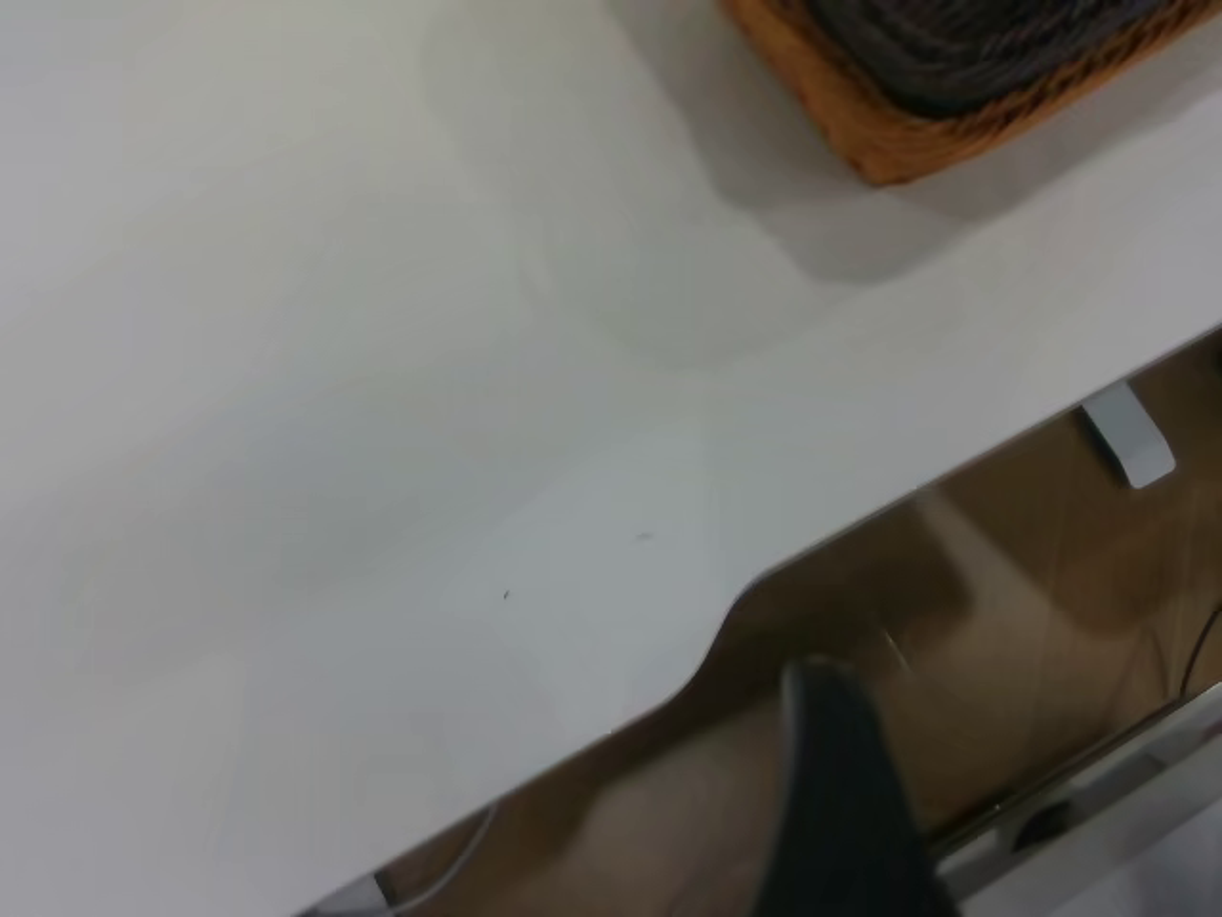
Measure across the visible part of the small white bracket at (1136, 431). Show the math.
True size ≈ 6.2 cm
Opposite edges: (1109, 448), (1153, 421)
Size in pixels = √((1153 - 1109)² + (448 - 421)²) = 52 px
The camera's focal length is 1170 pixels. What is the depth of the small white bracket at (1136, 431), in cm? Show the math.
Distance = focal length × true size / size in pixels = 1170 × 6.2 / 52 = 139.5 cm
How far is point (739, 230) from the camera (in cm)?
50.1
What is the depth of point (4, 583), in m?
0.44
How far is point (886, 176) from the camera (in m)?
0.49
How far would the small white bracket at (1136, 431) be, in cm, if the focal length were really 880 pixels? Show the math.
Distance = focal length × true size / size in pixels = 880 × 6.2 / 52 = 104.9 cm
